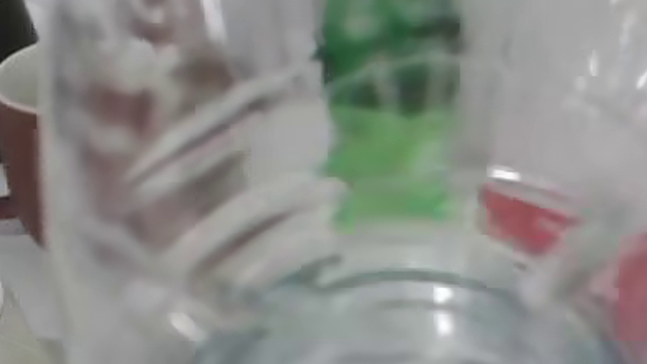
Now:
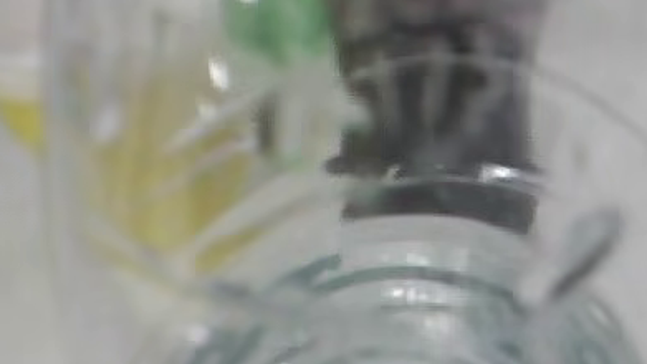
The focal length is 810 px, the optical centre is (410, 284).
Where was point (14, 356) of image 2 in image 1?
out of view
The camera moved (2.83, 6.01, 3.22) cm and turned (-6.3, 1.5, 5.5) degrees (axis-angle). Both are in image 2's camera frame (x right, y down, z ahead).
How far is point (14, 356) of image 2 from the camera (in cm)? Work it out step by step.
Same point in image 1: out of view, so can't triangulate
Estimated depth ≈ 22.3 cm
